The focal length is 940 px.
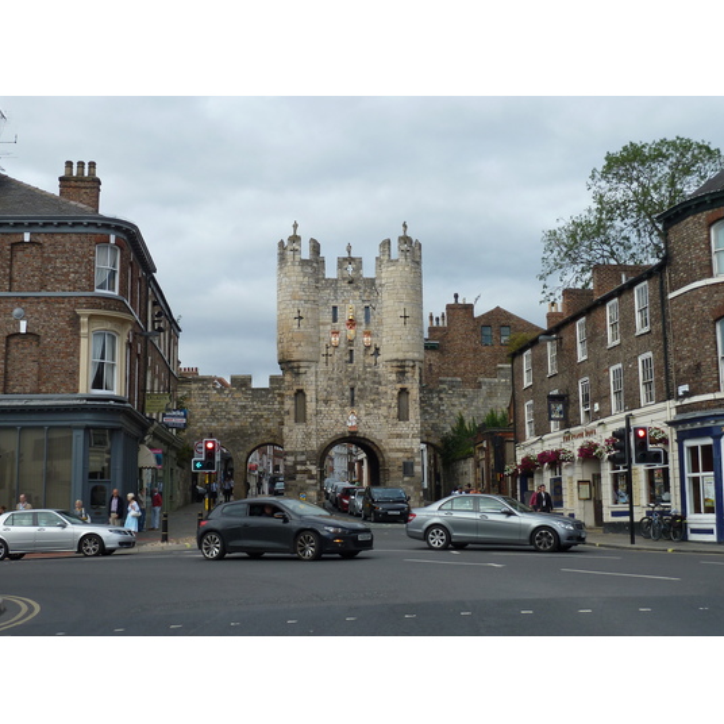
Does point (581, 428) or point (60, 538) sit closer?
point (60, 538)

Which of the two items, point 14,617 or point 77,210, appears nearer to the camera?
point 14,617

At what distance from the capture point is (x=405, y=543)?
85.1 ft

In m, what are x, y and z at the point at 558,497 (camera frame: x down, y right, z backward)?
(5.35, 7.75, -37.01)

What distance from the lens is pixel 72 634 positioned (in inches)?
406

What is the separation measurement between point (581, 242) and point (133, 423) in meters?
21.4

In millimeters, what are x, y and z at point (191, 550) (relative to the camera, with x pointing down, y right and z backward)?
(5165, -4683, -25597)

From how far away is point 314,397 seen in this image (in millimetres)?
58117

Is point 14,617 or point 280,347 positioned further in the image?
point 280,347

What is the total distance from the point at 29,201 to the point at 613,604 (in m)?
27.6

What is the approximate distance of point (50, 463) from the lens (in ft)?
101

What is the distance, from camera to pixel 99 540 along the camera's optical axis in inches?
936

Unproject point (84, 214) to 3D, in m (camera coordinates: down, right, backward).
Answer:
(-5.09, -9.56, -32.16)

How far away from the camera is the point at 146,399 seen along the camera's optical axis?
3715cm

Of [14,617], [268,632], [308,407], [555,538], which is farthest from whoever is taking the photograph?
[308,407]

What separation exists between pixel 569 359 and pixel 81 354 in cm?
1792

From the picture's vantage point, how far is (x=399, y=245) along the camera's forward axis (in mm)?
59439

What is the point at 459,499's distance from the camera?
22343 mm

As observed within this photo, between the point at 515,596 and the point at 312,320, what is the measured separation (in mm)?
46485

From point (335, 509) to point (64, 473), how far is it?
26550 mm

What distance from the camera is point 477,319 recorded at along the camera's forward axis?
71.5m

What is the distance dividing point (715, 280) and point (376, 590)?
644 inches

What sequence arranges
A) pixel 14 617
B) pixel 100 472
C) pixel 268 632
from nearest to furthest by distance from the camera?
pixel 268 632, pixel 14 617, pixel 100 472
